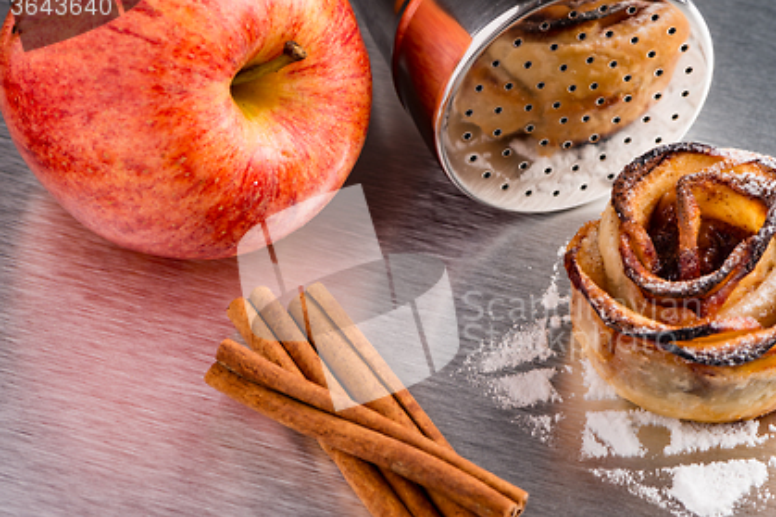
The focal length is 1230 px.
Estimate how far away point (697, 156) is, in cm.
28.0
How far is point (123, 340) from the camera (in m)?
0.301
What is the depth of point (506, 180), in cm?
31.9
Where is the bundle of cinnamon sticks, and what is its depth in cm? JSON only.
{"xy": [365, 428], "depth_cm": 27.7}
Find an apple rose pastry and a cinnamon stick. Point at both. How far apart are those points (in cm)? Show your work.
Apple rose pastry: at (713, 280), depth ≈ 25.5 cm
Cinnamon stick: at (369, 445), depth ≈ 27.3 cm
Gap in the image plane ≈ 8.1 cm
Depth gap = 27.3 - 25.5 = 1.8 cm
Straight-line distance = sqrt(gap in the image plane^2 + depth gap^2) = sqrt(8.1^2 + 1.8^2) = 8.3 cm
